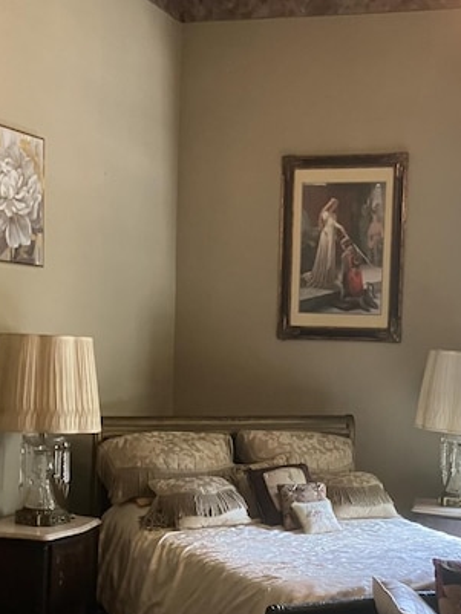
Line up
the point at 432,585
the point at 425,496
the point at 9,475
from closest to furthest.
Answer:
the point at 432,585 → the point at 9,475 → the point at 425,496

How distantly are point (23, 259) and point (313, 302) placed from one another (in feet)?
5.99

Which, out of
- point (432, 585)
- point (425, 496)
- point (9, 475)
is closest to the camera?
point (432, 585)

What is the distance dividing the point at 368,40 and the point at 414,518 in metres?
2.60

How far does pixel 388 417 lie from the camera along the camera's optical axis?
5.76m

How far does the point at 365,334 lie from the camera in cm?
581

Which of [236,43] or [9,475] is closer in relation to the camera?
[9,475]

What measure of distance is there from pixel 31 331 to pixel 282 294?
1669 mm

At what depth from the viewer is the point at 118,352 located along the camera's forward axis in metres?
5.61

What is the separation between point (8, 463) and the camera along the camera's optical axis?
4702 mm

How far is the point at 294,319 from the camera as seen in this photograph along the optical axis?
19.6 feet

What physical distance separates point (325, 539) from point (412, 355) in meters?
1.56

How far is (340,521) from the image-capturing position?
485 centimetres

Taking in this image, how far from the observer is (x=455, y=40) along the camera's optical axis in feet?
18.7

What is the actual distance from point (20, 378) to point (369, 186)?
2.39 metres

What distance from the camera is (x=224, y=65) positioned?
20.4 feet

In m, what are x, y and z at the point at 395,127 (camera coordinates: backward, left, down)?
(-5.81, -0.90, -0.97)

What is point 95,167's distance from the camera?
5375 millimetres

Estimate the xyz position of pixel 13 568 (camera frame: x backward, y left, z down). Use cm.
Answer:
(-426, 89, 107)

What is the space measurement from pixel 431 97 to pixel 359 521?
92.5 inches

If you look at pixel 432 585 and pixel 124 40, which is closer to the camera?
pixel 432 585

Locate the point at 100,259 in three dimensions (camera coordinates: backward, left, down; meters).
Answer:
(-5.42, 0.65, -0.23)

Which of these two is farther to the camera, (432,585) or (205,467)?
(205,467)
